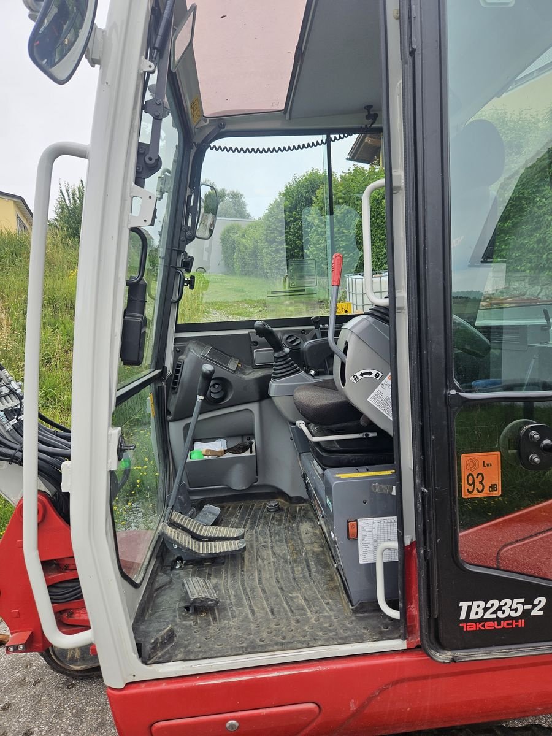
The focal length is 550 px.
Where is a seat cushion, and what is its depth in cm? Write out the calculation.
Position in the image: (324, 404)
Endpoints: (294, 391), (359, 418)
Span in the image = √((359 - 294)² + (418 - 391)²) = 70 px
Physical span ≈ 18.2 cm
Depth = focal length · physical span / span in the image = 550 · 18.2 / 70 = 143.0 cm
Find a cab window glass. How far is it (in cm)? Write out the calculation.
Position in the image: (284, 229)
Endpoints: (192, 323), (373, 133)
Span in the image = √((373 - 192)² + (323 - 133)²) = 262 px
Physical span ≈ 91.4 cm
Depth = focal length · physical span / span in the image = 550 · 91.4 / 262 = 191.9 cm
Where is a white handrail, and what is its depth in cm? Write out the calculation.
Position in the image: (34, 403)
Endpoints: (48, 146), (48, 639)
Span in the image = 639 - 146 = 493 px
Physical span ≈ 83.4 cm
Depth = focal length · physical span / span in the image = 550 · 83.4 / 493 = 93.0 cm
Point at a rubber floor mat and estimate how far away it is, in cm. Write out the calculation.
Position in the image: (255, 593)
Endpoints: (136, 617), (339, 580)
Span in the image = √((339 - 136)² + (617 - 580)²) = 206 px
Physical span ≈ 45.3 cm
Depth = focal length · physical span / span in the image = 550 · 45.3 / 206 = 120.9 cm
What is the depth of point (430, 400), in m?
0.90
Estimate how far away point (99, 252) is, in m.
0.89
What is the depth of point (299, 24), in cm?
136.4
